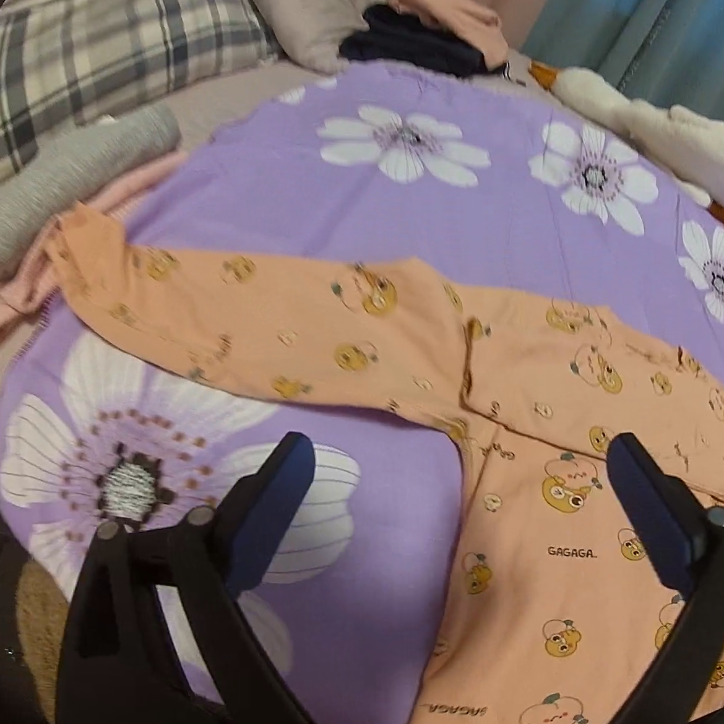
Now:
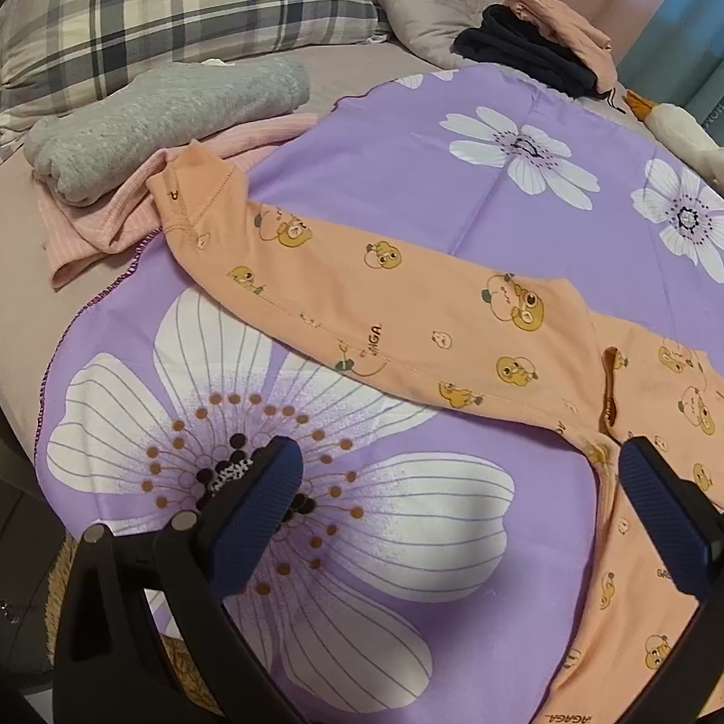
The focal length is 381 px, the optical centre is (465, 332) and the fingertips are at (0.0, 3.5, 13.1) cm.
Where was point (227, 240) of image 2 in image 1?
[109, 284]
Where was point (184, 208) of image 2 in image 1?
[74, 264]
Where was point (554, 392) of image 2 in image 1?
[401, 371]
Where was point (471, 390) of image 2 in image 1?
[302, 381]
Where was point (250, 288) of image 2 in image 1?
[125, 322]
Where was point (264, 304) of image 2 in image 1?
[137, 333]
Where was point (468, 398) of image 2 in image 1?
[297, 389]
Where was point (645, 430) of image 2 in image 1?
[520, 398]
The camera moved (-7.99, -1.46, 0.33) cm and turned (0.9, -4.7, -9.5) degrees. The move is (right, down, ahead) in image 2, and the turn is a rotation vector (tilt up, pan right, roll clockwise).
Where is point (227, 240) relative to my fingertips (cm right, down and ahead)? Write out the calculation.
Match in image 1: (109, 284)
Lens distortion: too large to triangulate
Depth ≈ 19.2 cm
Right of the camera ≈ -14.3 cm
Down from the camera ≈ -5.5 cm
Offset = (right, down, depth) − fingertips = (-14.3, -5.5, 19.2) − (0.0, 3.5, 13.1) = (-14.3, -9.0, 6.1) cm
Is that point where the fingertips would close? no
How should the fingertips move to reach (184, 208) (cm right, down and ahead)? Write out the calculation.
Match in image 1: (74, 264)
Lens distortion: too large to triangulate
Depth ≈ 17.1 cm
Right of the camera ≈ -16.6 cm
Down from the camera ≈ -7.3 cm
Offset = (right, down, depth) − fingertips = (-16.6, -7.3, 17.1) − (0.0, 3.5, 13.1) = (-16.6, -10.8, 4.0) cm
Is that point where the fingertips would close? no
